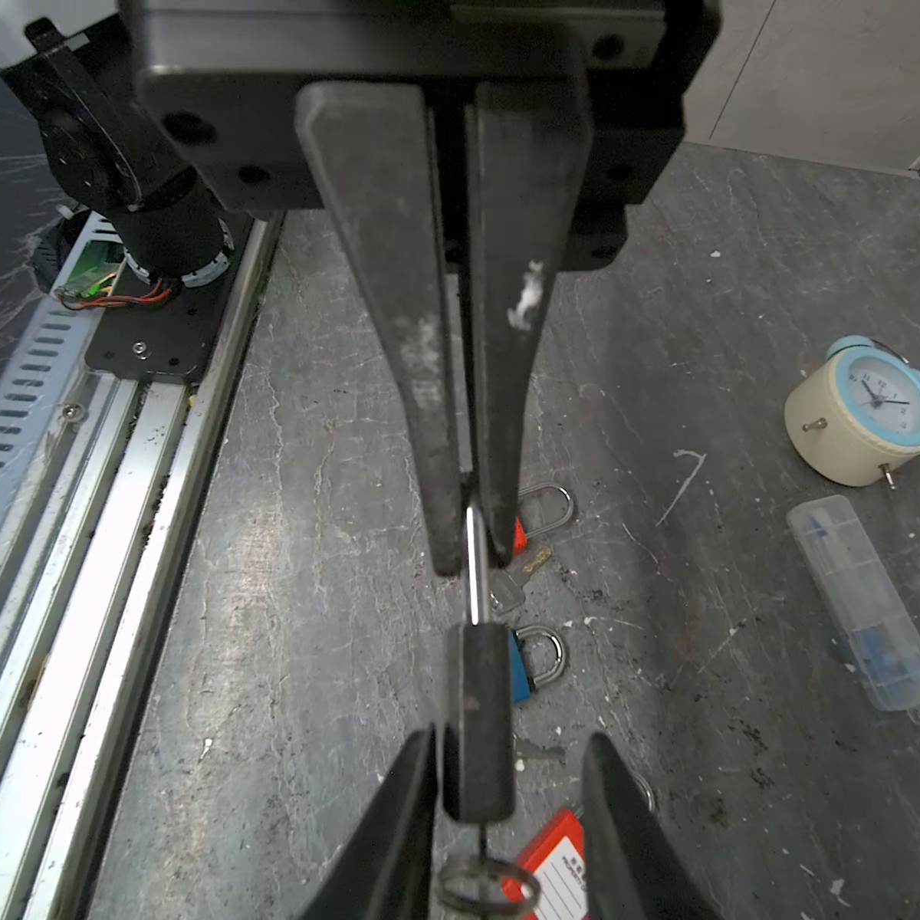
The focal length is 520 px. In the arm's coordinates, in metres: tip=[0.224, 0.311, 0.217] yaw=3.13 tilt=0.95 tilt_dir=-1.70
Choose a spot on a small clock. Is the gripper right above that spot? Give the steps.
Small clock: pixel (861, 416)
Going straight down, the gripper lands at: (503, 753)
Offset right in the picture ≈ 0.266 m
Offset up in the picture ≈ 0.180 m
Picture right, in the arm's axes = (cos(yaw), sin(yaw)) = (cos(3.13), sin(3.13)) = (-1.000, 0.012)
Picture up, in the arm's axes = (-sin(yaw), cos(yaw)) = (-0.012, -1.000)
Move = offset right × picture right + offset up × picture up = 0.266 × (-1.000, 0.012) + 0.180 × (-0.012, -1.000) = (-0.268, -0.177) m
Goal = tip + move = (0.224, 0.311) + (-0.268, -0.177) = (-0.044, 0.134) m
Length of the move = √((-0.268)² + (-0.177)²) = 0.321 m
Lined up (within 0.02 m)? 0.321 ≥ 0.02, so no
